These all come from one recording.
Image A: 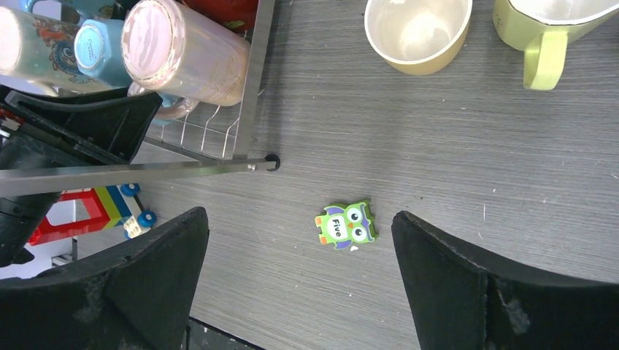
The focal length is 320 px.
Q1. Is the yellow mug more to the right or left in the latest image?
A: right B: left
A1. A

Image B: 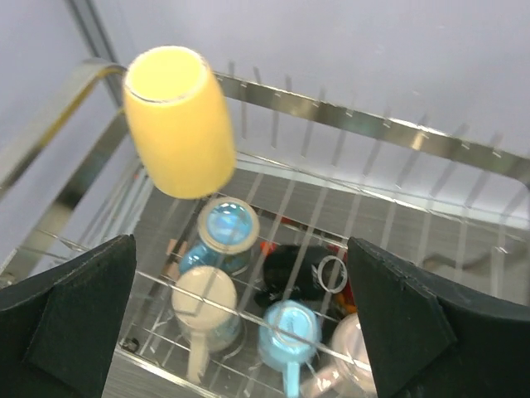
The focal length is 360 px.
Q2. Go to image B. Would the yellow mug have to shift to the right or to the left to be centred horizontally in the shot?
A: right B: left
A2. A

